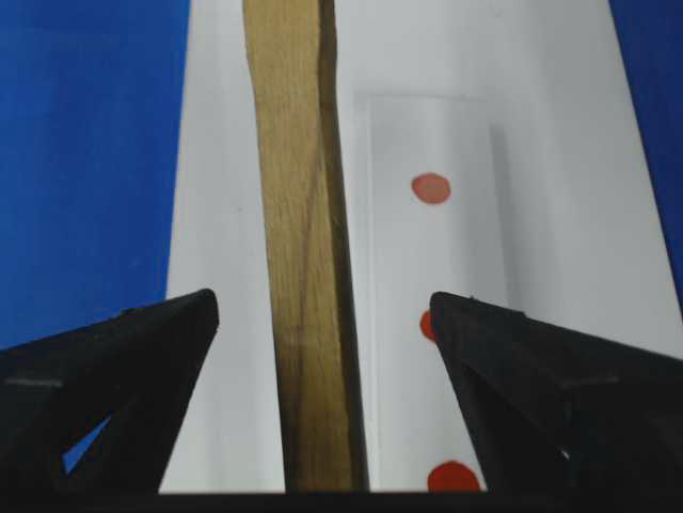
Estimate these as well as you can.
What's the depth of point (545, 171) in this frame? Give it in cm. approx. 32.5 cm
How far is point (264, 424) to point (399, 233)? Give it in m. approx. 0.094 m
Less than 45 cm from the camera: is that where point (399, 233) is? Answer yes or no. yes
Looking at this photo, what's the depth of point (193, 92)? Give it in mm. approx. 332 mm
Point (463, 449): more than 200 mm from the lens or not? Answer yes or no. yes
